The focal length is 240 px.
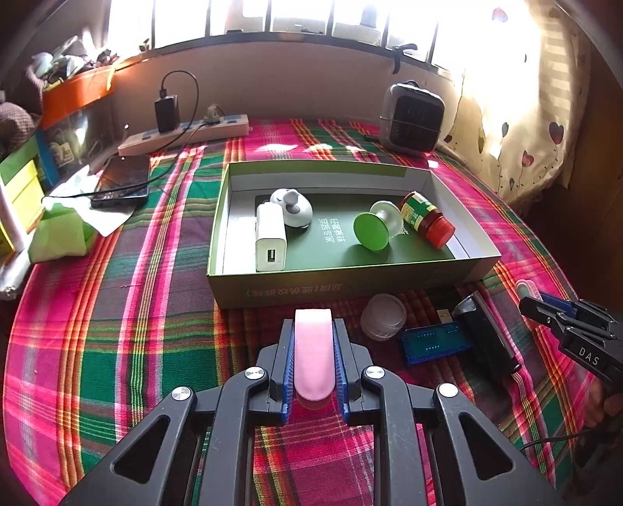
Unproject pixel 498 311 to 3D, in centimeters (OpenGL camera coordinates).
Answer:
(17.5, -4.3, -17.2)

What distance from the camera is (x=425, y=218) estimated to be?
20.4 cm

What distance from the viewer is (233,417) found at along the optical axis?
0.182 ft

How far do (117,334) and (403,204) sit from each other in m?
0.272

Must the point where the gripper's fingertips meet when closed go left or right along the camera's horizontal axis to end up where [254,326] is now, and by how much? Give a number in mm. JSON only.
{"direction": "left", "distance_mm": 36}

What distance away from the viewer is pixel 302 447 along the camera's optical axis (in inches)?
3.96

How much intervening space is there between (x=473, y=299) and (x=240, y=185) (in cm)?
23.9

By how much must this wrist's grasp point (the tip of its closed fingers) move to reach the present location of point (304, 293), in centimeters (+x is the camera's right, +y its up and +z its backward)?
(-0.4, 1.7, -2.0)

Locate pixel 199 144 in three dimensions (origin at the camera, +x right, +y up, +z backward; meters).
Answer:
(-0.191, 0.207, -0.344)

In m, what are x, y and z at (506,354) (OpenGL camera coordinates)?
(0.140, -0.064, -0.120)

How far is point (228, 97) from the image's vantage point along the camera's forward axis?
16.77 inches

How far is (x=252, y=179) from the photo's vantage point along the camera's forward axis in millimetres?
235

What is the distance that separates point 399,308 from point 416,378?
0.160ft

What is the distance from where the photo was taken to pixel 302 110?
18.92 inches

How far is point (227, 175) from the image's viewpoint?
20.6 cm

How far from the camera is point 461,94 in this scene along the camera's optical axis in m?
0.421

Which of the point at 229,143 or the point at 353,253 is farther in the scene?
the point at 229,143

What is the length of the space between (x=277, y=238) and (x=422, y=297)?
0.120 m

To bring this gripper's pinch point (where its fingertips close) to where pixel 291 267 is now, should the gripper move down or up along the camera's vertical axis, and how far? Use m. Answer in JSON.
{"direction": "up", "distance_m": 0.033}

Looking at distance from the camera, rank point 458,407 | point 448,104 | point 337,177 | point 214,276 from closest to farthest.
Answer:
point 458,407, point 214,276, point 337,177, point 448,104

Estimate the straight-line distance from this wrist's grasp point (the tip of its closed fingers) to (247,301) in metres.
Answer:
0.045

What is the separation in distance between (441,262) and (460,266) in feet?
0.091

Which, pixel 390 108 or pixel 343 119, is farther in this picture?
pixel 343 119

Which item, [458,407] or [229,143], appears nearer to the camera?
[458,407]

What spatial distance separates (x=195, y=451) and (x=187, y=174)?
0.980 feet

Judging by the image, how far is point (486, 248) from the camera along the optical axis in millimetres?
188

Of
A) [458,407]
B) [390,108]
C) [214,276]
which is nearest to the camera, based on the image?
[458,407]
